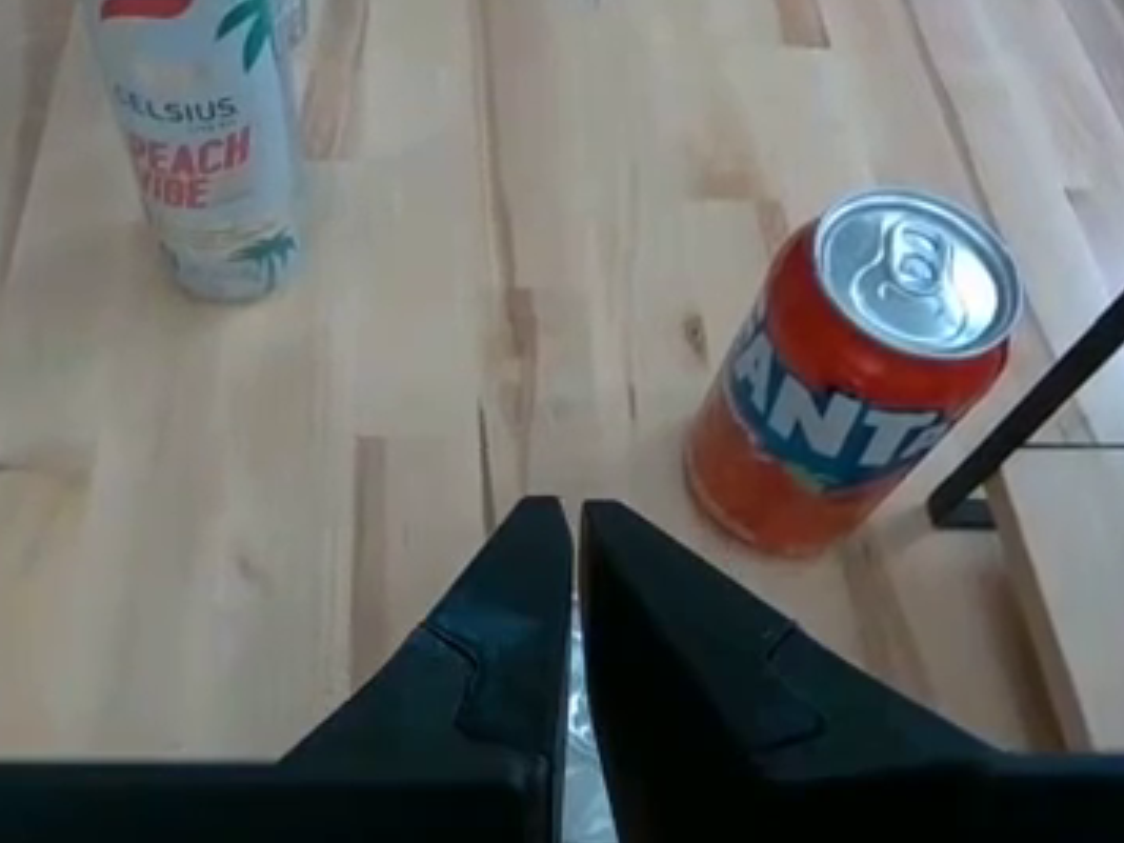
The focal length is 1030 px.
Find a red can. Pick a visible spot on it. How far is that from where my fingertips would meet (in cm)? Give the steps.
Where the fingertips would meet: at (595, 553), depth: about 10.9 cm
Red can: at (863, 364), depth: about 25.4 cm
Forward = object depth - fingertip depth = 25.4 - 10.9 = 14.5 cm
Right of the fingertips: about 8.0 cm
Down from the fingertips: about -2.2 cm
Straight-line distance = sqrt(forward^2 + right^2 + down^2) = sqrt(14.5^2 + 8.0^2 + (-2.2)^2) = 16.7 cm
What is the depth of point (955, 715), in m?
0.325
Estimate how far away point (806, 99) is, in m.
0.470
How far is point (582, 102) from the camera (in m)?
0.456
